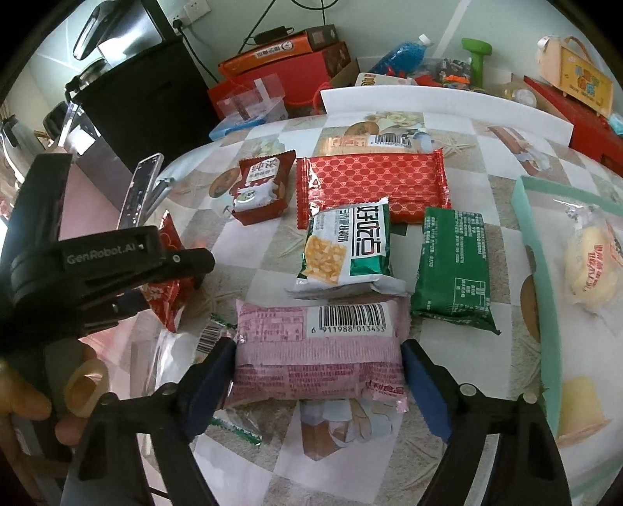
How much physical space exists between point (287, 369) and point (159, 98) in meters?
0.588

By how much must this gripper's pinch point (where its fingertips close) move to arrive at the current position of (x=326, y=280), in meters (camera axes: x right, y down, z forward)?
(0.005, -0.033, 0.003)

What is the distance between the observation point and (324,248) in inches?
5.71

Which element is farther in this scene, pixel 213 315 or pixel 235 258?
pixel 235 258

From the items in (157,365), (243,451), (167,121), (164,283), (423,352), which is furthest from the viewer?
(167,121)

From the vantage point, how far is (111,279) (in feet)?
0.255

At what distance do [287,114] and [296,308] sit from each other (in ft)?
1.576

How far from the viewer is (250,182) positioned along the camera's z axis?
209 millimetres

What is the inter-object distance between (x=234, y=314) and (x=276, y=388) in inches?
3.40

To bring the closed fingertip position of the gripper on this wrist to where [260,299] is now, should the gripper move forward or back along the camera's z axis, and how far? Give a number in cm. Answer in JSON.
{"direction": "forward", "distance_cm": 4.2}

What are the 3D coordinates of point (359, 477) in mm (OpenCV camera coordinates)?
(24, 113, 96)

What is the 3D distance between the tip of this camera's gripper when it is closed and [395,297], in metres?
0.050

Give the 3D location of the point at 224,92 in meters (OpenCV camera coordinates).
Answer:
(-0.217, -0.435, 0.417)

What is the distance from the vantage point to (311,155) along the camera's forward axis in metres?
0.243

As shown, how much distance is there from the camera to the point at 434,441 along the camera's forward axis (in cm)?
9.5

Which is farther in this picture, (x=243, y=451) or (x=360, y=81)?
(x=360, y=81)

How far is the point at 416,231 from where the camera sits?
6.48 inches

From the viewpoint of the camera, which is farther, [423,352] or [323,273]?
[323,273]

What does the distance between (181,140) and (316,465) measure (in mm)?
608

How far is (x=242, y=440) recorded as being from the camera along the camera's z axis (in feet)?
0.401

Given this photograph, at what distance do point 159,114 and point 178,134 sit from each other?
0.071 metres

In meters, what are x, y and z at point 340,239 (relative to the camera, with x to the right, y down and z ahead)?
(0.015, -0.021, 0.145)

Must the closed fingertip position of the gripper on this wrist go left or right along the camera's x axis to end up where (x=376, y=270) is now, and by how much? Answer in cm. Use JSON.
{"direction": "right", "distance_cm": 3.2}

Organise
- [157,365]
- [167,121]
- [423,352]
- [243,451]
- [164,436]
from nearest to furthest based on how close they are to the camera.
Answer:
[164,436] → [423,352] → [243,451] → [157,365] → [167,121]

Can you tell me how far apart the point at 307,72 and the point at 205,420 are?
523 millimetres

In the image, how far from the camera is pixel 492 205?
0.511ft

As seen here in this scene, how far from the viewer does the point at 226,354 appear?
0.097m
